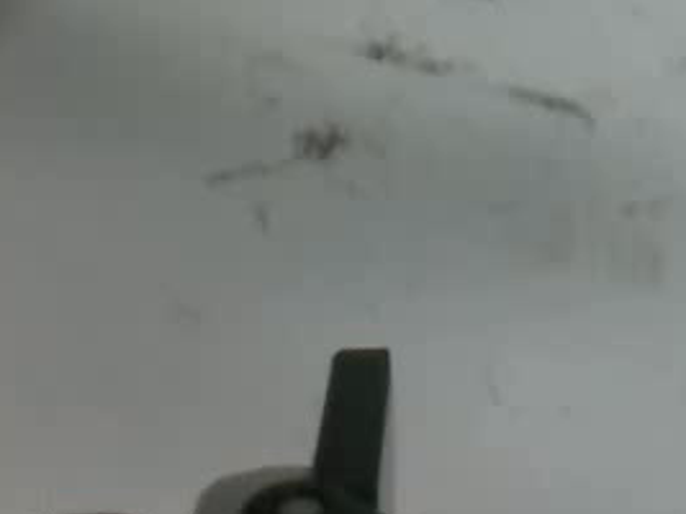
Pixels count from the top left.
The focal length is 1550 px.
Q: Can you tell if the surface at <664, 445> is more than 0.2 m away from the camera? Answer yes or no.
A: Yes
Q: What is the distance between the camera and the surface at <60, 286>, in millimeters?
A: The surface at <60, 286> is at a depth of 274 mm.
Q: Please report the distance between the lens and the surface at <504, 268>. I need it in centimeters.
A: The estimated depth of the surface at <504, 268> from the camera is 27.4 cm.
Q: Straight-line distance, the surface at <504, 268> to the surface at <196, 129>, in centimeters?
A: The segment joining the surface at <504, 268> and the surface at <196, 129> has a length of 6.0 cm.
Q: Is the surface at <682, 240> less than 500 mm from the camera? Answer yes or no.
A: Yes
